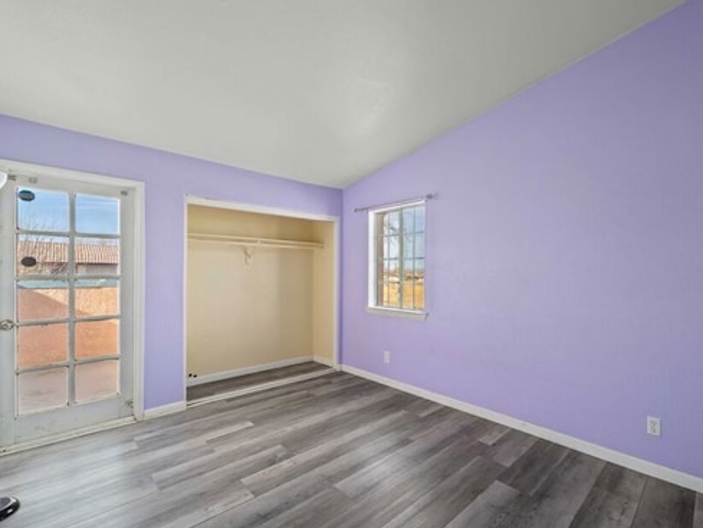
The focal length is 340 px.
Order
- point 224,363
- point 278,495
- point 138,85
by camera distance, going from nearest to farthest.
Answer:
point 278,495
point 138,85
point 224,363

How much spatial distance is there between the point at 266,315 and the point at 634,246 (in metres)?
4.20

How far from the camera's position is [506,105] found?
295 centimetres

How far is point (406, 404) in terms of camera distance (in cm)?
336

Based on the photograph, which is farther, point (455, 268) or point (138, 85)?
point (455, 268)

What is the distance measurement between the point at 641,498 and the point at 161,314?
12.8ft

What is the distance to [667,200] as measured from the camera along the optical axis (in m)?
2.03

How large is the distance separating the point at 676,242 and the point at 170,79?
11.4 feet

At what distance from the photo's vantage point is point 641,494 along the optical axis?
1.82 meters

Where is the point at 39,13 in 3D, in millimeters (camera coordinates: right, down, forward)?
(-1520, -1234, 1980)

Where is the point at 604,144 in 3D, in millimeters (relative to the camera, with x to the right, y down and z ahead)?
(1875, -875, 2343)

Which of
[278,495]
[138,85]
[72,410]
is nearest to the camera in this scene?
[278,495]

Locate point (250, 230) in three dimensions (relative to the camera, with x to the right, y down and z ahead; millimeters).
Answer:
(-1280, -420, 4782)

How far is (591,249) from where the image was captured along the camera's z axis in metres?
2.37

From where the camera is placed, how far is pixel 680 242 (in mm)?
1969

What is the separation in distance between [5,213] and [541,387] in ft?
14.0

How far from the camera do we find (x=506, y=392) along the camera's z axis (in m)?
2.83

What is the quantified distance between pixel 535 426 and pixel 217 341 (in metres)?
3.69

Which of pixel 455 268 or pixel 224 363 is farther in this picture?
pixel 224 363

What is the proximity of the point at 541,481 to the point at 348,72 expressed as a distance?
3047mm

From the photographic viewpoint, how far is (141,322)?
127 inches

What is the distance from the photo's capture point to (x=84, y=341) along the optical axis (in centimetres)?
306
